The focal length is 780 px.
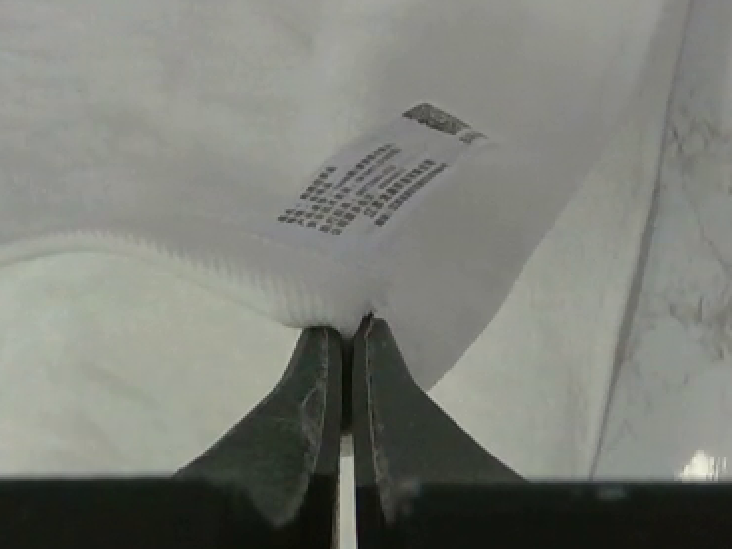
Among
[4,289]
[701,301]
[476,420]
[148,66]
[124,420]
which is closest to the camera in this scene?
[701,301]

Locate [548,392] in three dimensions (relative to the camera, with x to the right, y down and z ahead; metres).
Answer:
(0.074, 0.048, 0.322)

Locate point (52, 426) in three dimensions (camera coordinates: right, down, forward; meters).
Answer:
(-0.162, 0.078, 0.404)

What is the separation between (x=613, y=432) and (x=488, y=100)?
0.142 metres

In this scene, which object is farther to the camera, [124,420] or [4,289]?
[4,289]

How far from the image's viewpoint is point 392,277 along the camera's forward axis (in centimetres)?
15.4

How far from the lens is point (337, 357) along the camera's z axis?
0.124 m

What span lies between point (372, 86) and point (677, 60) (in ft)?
0.411

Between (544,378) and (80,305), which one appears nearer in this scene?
(544,378)

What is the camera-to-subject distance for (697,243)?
306mm

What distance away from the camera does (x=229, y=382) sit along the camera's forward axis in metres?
0.371

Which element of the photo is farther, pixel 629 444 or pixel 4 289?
pixel 4 289

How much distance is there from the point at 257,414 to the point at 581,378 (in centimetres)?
24.2

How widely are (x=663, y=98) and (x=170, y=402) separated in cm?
26.3

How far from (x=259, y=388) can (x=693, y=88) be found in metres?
0.229

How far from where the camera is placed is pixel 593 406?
0.316 metres

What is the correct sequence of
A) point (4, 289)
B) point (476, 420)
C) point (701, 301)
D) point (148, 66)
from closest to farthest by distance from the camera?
point (701, 301)
point (476, 420)
point (148, 66)
point (4, 289)

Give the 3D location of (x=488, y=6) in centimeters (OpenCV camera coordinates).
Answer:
(5.3, -11.6, 33.0)

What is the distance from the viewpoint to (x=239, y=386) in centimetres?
36.9

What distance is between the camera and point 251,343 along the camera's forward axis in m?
0.368

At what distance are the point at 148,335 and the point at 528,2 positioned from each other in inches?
9.37

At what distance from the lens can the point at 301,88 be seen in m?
0.340

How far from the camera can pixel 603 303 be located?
0.315m
